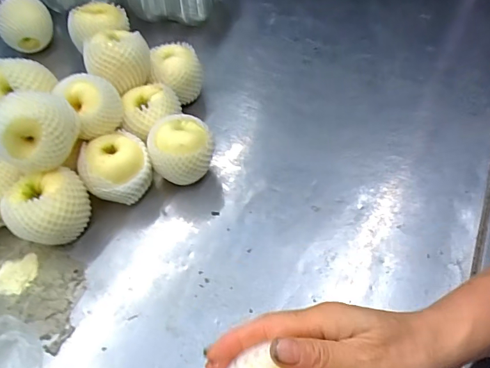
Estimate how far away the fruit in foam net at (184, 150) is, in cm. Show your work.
Opposite edges: (181, 113), (181, 185)
True size ≈ 10.5 cm
Apparent size = 185 - 113 = 72 px
Focal length ≈ 410 px
Distance = focal length · true size / apparent size = 410 · 10.5 / 72 = 59.8 cm
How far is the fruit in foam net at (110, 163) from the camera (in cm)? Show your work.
Opposite edges: (77, 169), (152, 169)
True size ≈ 10.7 cm
Apparent size = 152 - 77 = 75 px
Distance = focal length · true size / apparent size = 410 · 10.7 / 75 = 58.5 cm
